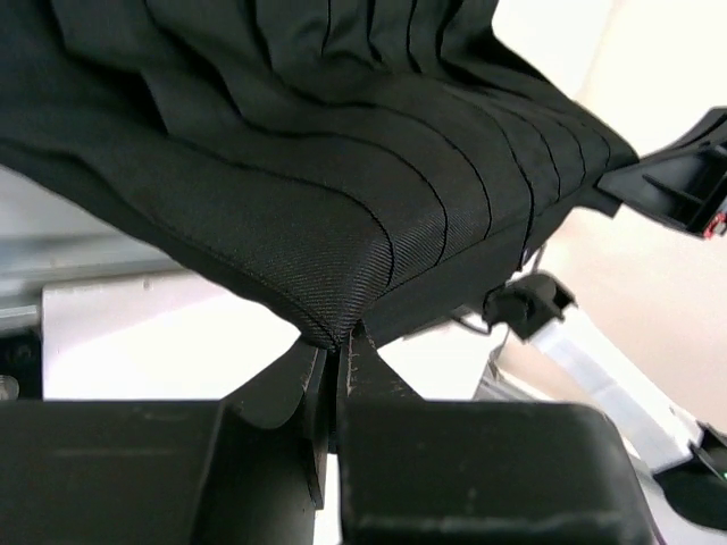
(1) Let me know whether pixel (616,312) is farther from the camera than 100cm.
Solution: no
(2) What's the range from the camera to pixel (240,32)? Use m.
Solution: About 0.263m.
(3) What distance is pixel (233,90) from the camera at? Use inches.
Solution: Roughly 10.2in.
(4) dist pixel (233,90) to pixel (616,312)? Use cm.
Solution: They're about 76.3cm apart.
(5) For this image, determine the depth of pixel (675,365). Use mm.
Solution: It's about 726mm away.
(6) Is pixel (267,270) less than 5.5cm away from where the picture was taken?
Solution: no
